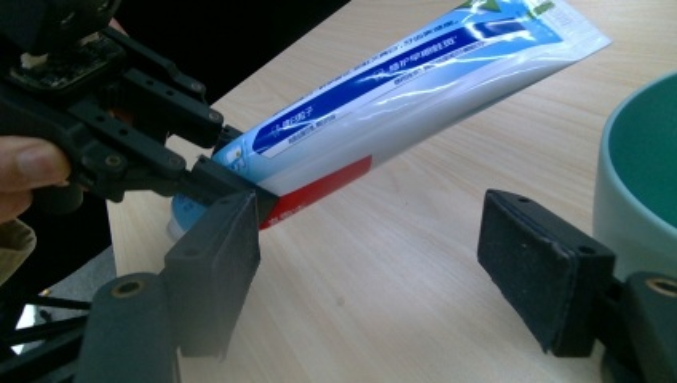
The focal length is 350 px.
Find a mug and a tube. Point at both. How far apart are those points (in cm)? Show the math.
Mug: at (639, 160), depth ≈ 13.5 cm
Tube: at (415, 88), depth ≈ 13.7 cm
Gap across the image ≈ 9.2 cm
Depth gap = 13.7 − 13.5 = 0.2 cm
Distance = √(gap across the image² + depth gap²) = √(9.2² + 0.2²) = 9.2 cm
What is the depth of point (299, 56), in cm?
51.4
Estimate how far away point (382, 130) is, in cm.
14.2
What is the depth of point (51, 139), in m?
0.131
